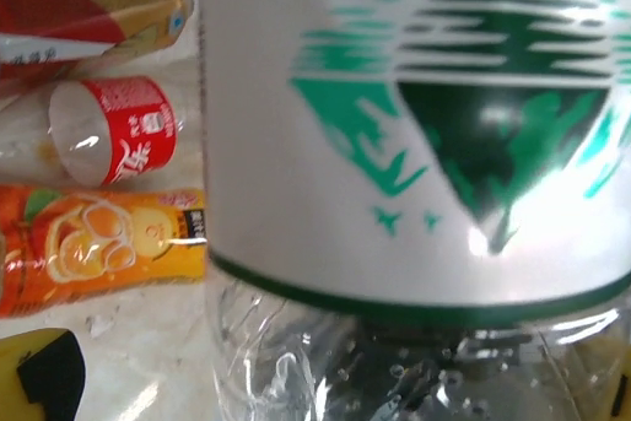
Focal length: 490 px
In the wrist camera image, what side-to-side and up-down translation aligns the tool tip with the bottle @ (424, 128)? Give it in cm. Round it. Answer: Shift it 1 cm right and 6 cm up.
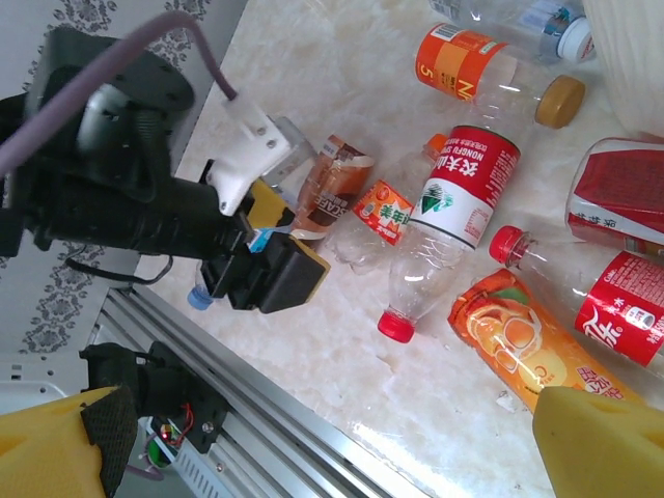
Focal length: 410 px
In the wrist camera image, what side-to-side and up-down translation aligns the tool tip with the yellow cap? Give it in cm. Round it. Answer: Shift it 18 cm right and 4 cm up.
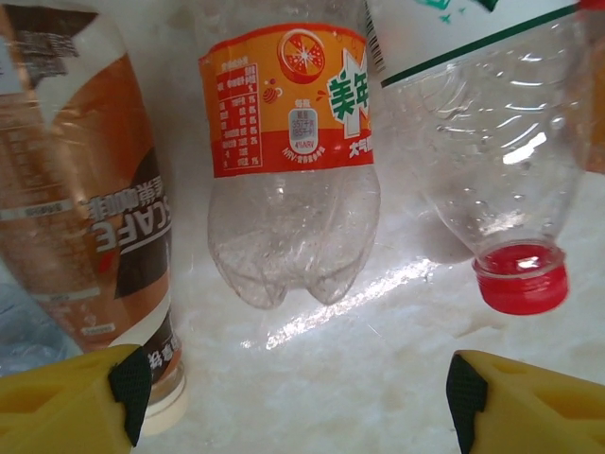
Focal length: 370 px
In the wrist camera image, what side-to-side and up-down translation aligns the tool tip with the small orange-label bottle @ (287, 166)? Give it in cm. Round it. Answer: Shift it 0 cm left and 4 cm up.
